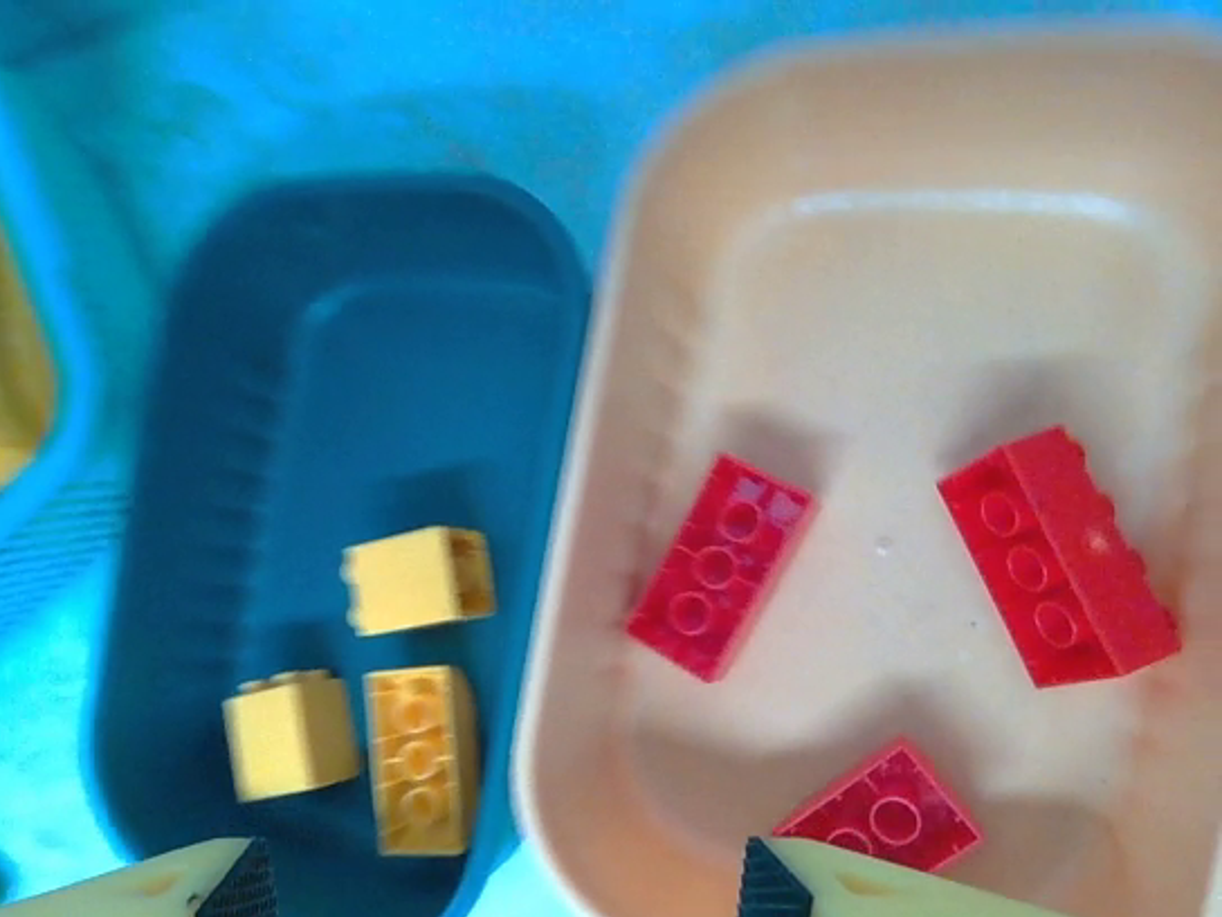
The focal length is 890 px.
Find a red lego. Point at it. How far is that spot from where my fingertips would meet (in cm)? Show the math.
Where the fingertips would meet: at (509, 882), depth ≈ 9.3 cm
Red lego: at (1065, 578), depth ≈ 22.5 cm
Forward = object depth - fingertip depth = 22.5 - 9.3 = 13.2 cm
Right of the fingertips ≈ 14.4 cm
Down from the fingertips ≈ -2.8 cm
Distance = √(forward² + right² + down²) = √(13.2² + 14.4² + (-2.8)²) = 19.7 cm
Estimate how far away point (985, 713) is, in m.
0.253
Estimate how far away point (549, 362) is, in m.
0.318
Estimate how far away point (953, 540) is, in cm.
26.0
